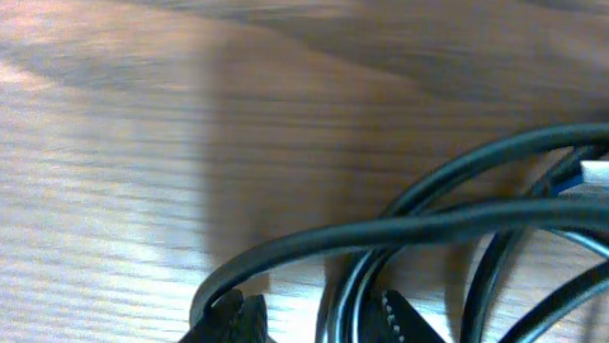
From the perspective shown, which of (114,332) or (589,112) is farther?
(114,332)

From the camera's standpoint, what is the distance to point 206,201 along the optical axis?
99mm

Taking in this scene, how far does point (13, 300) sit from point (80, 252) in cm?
2.6

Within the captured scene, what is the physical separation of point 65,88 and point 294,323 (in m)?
0.079

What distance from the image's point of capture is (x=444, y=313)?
98 millimetres

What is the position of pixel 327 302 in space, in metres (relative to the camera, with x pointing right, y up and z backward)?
(0.006, -0.032, -0.101)

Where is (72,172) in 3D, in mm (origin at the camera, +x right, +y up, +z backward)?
(-57, 0, -101)

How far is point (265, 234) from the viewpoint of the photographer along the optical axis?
0.325ft

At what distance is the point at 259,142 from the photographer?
0.094 meters

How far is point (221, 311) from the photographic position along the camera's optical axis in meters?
0.080

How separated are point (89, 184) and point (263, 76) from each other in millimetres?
51

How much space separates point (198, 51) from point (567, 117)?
8.1cm

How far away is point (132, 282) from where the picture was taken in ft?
0.348

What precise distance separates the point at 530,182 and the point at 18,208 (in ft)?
0.406

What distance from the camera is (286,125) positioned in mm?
93

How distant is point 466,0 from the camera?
0.273 ft

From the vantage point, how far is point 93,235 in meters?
0.104

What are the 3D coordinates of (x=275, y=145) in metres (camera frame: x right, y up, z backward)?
(-0.006, 0.006, -0.094)

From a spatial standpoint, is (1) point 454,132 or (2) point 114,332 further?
(2) point 114,332

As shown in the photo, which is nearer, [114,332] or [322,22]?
[322,22]
